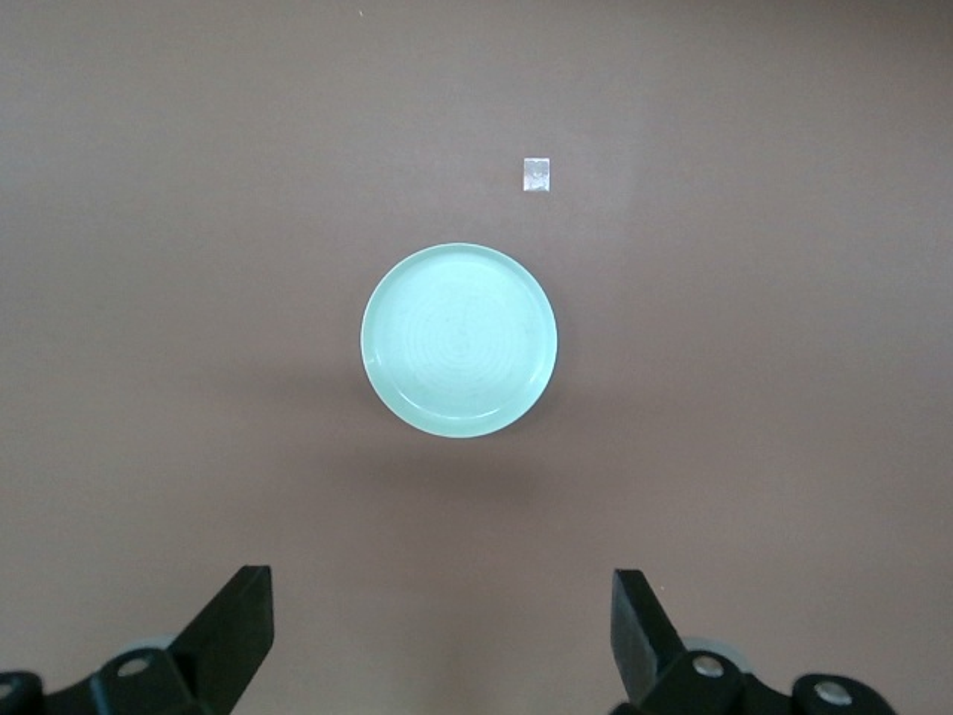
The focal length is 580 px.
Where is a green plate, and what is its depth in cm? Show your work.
Location: (459, 340)
Edges: (361, 340), (557, 340)
Size in the image = 557 - 361 = 196 px
Actual size: about 18.8 cm
Depth = focal length * actual size / size in the image = 580 * 18.8 / 196 = 55.6 cm
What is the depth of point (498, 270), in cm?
54.7
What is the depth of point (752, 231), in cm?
54.2
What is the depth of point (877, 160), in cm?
53.1
